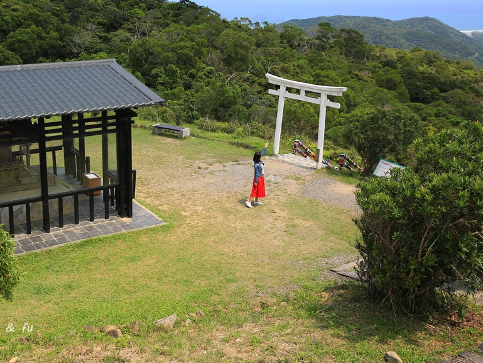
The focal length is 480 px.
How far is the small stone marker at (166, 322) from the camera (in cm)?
583.6
